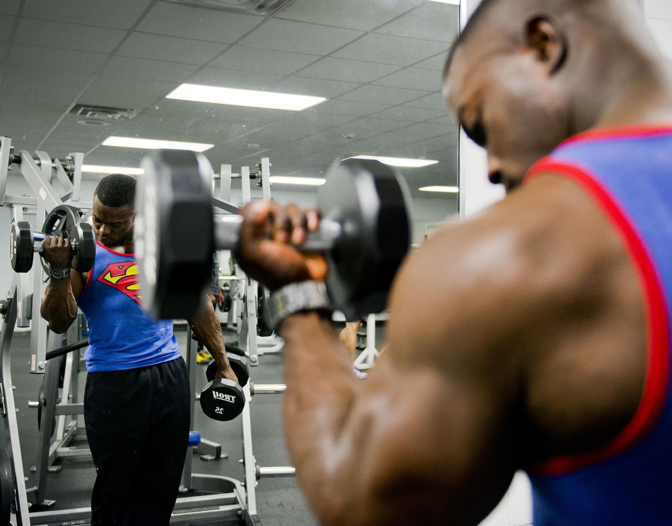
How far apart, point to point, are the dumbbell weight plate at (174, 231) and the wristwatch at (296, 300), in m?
about 0.17 m
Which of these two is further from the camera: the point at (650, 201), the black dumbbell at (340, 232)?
the black dumbbell at (340, 232)
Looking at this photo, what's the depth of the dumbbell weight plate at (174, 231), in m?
about 0.90 m
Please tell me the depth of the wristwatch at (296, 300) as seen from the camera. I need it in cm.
about 98 cm
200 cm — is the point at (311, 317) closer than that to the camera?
yes
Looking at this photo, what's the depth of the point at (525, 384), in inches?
about 31 in
